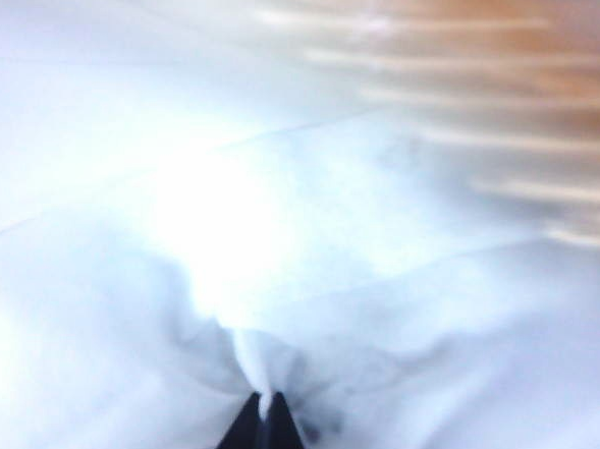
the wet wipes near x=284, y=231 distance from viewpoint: 0.109 m
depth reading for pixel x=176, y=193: 0.112 m
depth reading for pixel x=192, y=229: 0.111 m
